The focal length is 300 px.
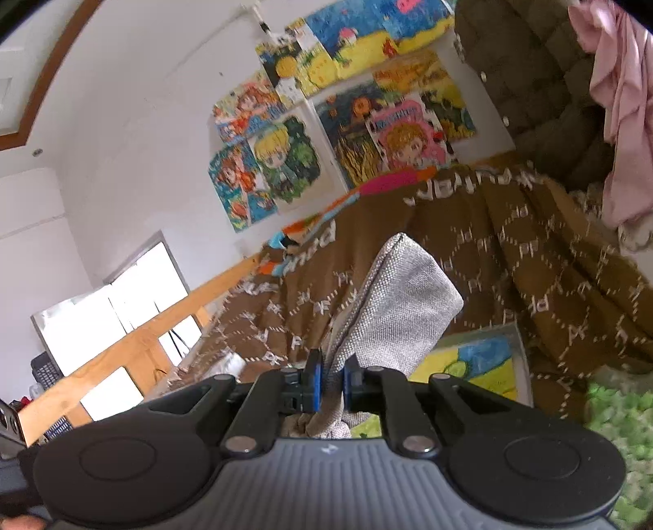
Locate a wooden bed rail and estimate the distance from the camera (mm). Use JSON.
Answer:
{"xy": [135, 351], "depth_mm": 564}

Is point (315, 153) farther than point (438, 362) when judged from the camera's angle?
Yes

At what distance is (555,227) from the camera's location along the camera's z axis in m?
0.420

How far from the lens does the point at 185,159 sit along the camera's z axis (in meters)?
1.283

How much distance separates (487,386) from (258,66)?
1348 mm

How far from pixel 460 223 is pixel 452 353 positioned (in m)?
0.293

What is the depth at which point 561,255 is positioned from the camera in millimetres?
380

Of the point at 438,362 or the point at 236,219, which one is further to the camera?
the point at 236,219

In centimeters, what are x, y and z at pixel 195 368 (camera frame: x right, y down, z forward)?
(-27.3, 17.3, 55.5)

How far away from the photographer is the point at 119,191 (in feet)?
4.987

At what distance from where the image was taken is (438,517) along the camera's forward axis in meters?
0.035

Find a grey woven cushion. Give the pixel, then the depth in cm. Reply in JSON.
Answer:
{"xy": [402, 304], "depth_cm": 14.2}

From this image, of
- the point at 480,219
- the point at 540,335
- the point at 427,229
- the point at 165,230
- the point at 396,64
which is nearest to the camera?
the point at 540,335

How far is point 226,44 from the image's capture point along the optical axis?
1.004 meters

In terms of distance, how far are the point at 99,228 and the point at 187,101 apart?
1221 millimetres

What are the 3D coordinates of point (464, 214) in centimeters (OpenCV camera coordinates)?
(26.5, -13.6, 54.6)

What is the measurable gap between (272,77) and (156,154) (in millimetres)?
782

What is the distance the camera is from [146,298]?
1779 mm

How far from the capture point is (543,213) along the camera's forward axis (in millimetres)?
453
